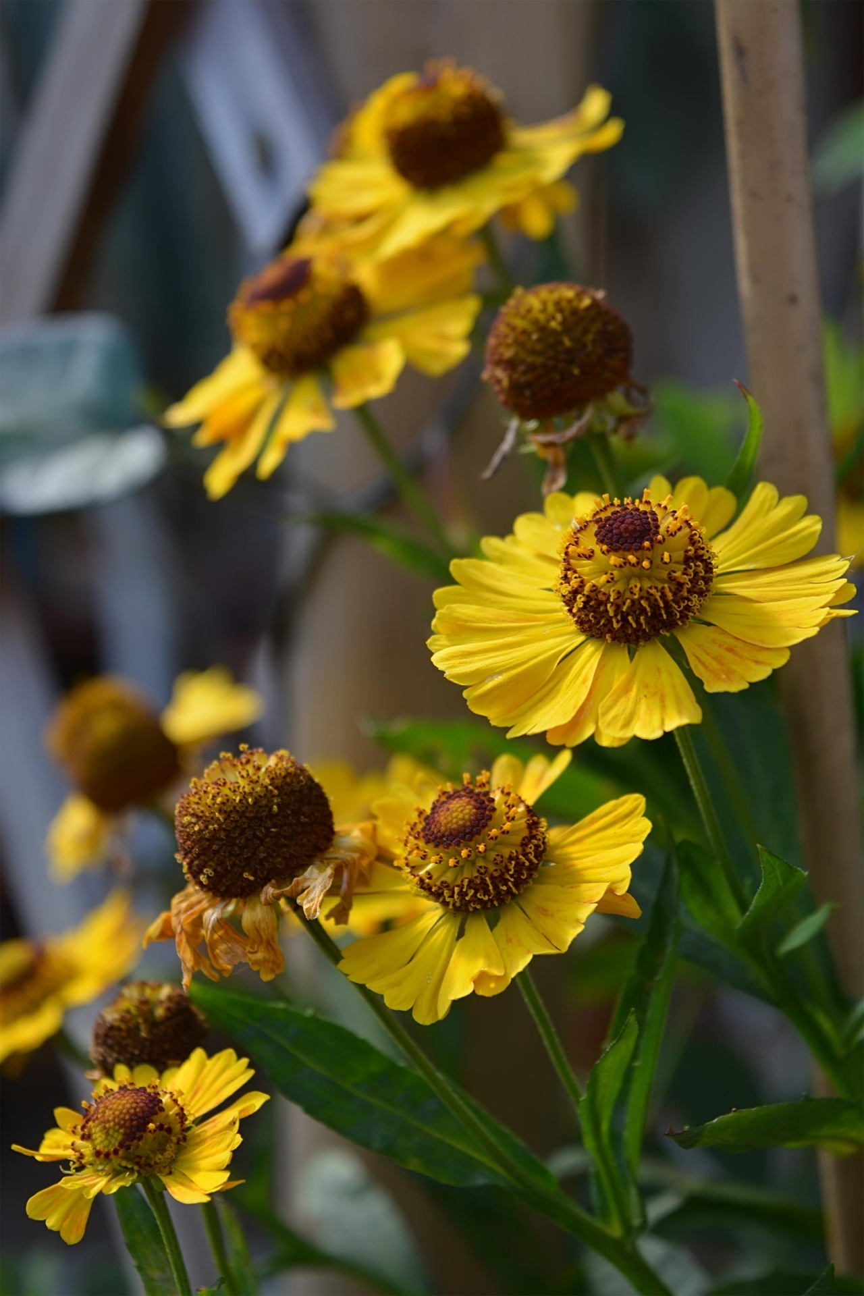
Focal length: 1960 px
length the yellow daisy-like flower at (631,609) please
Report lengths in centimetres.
4.7 centimeters

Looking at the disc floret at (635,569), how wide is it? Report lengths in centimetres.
1.7 centimeters

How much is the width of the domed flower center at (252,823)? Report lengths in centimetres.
1.8 centimeters

